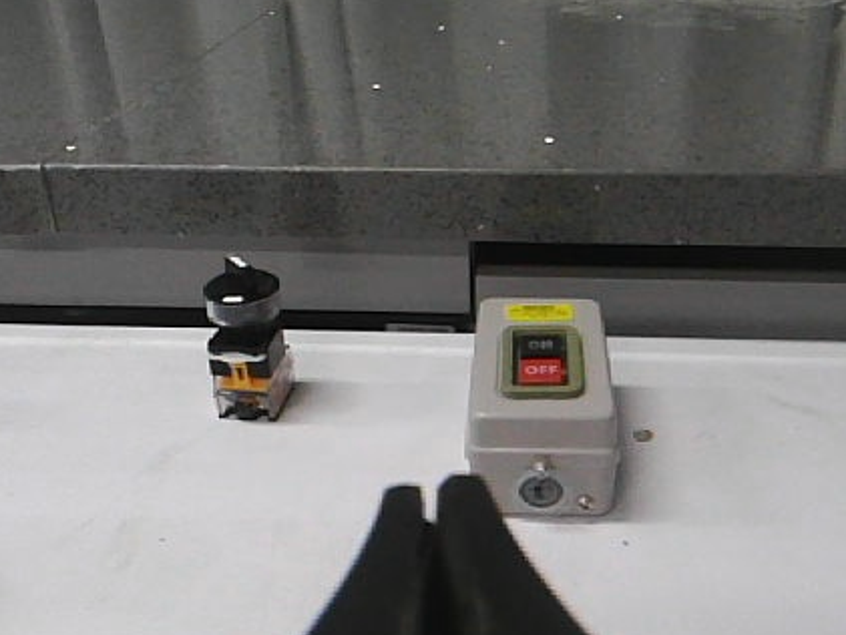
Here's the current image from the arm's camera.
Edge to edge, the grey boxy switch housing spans 2.2 inches.
